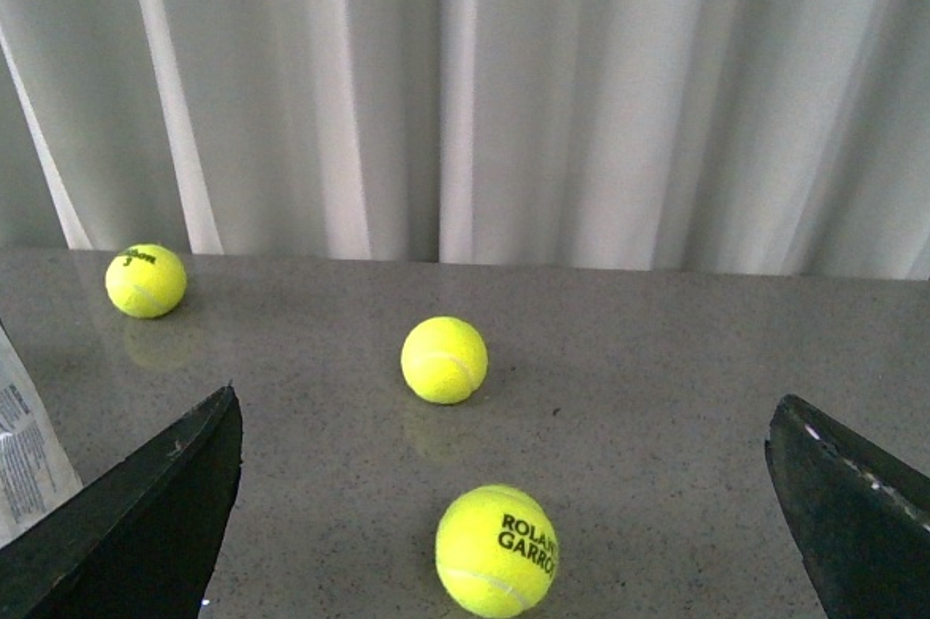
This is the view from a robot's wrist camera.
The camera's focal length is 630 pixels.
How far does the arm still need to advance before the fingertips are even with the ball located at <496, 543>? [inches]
5.4 in
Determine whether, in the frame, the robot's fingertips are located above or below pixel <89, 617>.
above
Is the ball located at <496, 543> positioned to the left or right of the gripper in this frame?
right
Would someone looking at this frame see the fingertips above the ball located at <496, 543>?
yes
